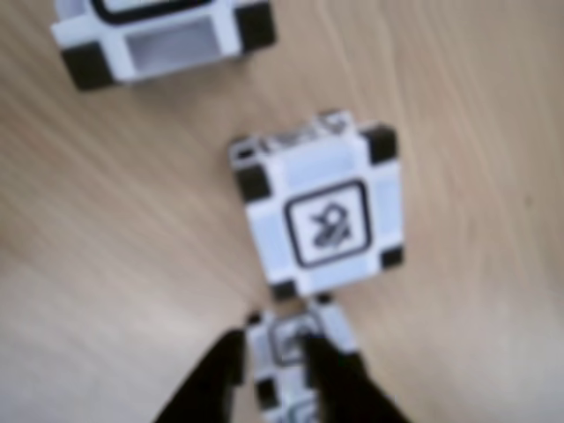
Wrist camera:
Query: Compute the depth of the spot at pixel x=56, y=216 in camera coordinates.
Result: 13.0cm
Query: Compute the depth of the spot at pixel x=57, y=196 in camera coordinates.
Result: 12.5cm
